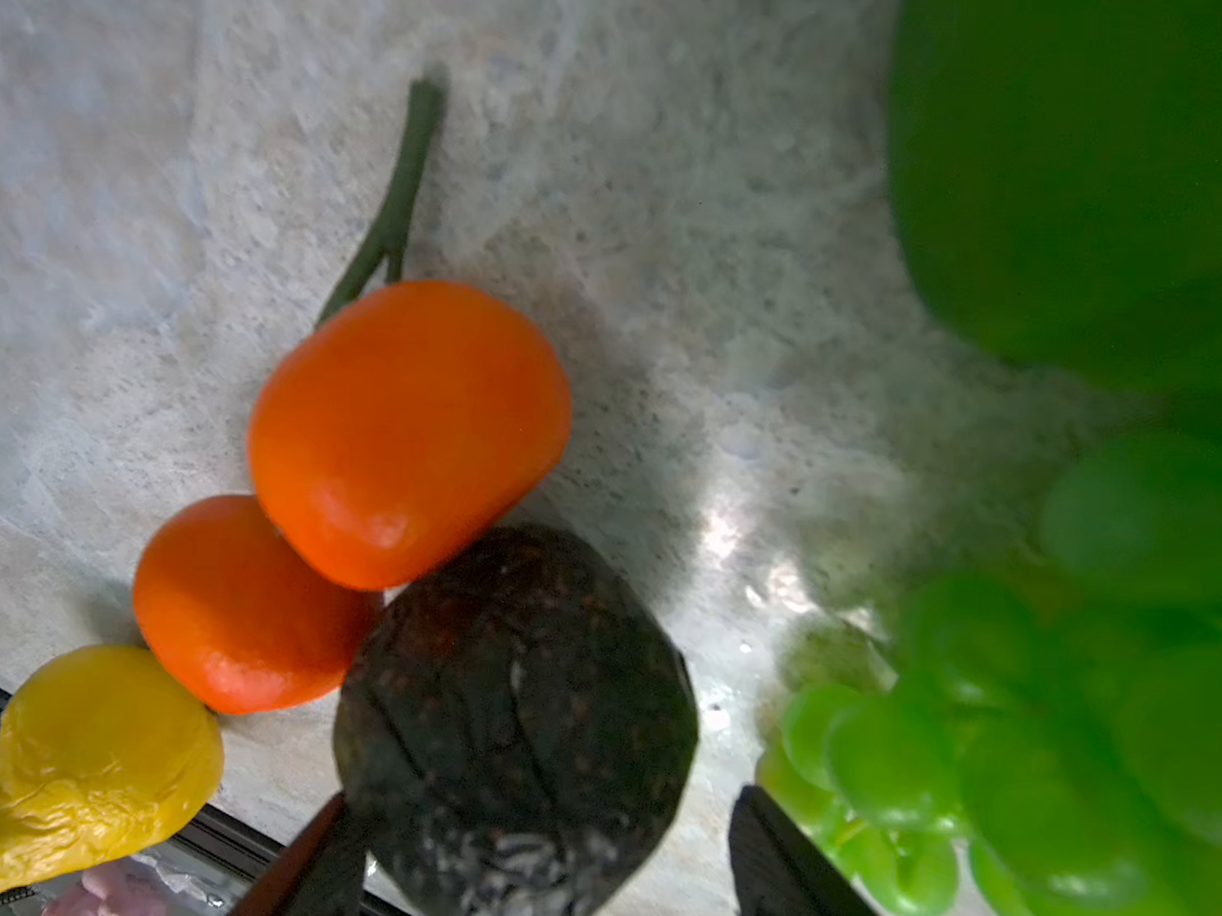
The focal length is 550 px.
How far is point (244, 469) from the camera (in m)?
0.12
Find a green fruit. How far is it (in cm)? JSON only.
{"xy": [1158, 516], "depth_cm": 5.8}
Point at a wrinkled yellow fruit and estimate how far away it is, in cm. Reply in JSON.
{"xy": [108, 758], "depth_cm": 14.1}
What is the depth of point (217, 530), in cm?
9.4
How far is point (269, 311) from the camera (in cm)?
9.9
